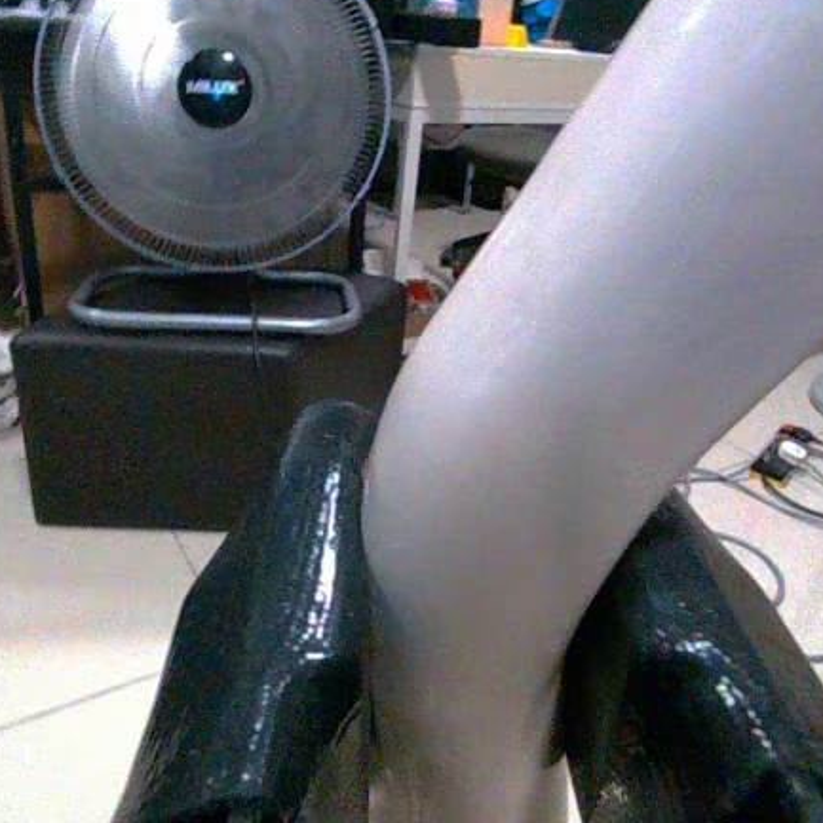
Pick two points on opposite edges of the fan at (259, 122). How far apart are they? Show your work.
True span: about 41.4 cm
Endpoints: (39, 117), (387, 125)
Span in the image = sqrt((387 - 39)^2 + (125 - 117)^2) = 348 px
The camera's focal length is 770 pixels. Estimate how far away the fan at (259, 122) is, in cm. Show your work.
Depth = focal length * true span / span in the image = 770 * 41.4 / 348 = 91.6 cm
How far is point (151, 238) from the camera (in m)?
0.961
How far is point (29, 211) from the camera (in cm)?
101.6
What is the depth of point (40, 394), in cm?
94.9
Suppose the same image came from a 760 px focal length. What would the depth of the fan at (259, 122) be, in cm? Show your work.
Depth = focal length * true span / span in the image = 760 * 41.4 / 348 = 90.4 cm
